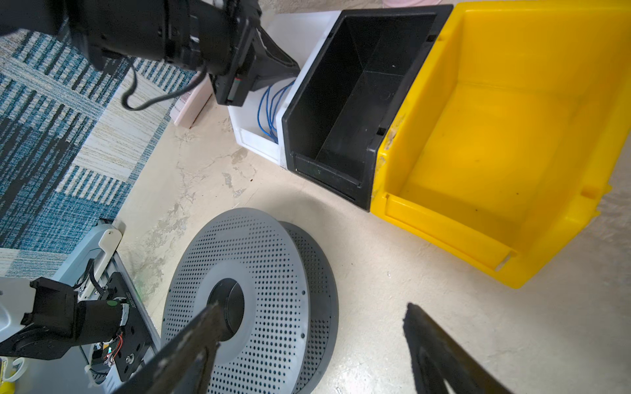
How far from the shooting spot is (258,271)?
0.218 m

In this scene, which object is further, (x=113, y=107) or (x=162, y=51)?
(x=113, y=107)

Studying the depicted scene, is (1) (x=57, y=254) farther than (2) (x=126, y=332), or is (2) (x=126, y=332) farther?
(1) (x=57, y=254)

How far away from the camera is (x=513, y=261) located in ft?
0.490

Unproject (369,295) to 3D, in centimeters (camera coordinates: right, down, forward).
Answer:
(5.9, 9.7, 22.6)

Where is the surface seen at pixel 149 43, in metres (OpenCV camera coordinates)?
(-0.128, -0.111, 0.174)

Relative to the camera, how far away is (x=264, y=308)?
0.203 metres

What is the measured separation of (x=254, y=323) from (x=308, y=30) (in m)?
0.327

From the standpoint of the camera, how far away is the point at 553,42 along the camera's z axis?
0.590ft

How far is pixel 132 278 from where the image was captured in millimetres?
437

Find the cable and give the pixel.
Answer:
(270, 109)

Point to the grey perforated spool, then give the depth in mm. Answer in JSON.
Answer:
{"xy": [273, 272], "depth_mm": 210}

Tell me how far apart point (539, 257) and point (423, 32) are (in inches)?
8.27

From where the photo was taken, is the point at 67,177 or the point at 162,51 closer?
the point at 162,51

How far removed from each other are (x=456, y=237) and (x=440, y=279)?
55 millimetres

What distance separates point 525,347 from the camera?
0.166 meters

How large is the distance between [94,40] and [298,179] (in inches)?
8.82

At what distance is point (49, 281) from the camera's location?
0.324 metres

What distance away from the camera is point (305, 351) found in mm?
176
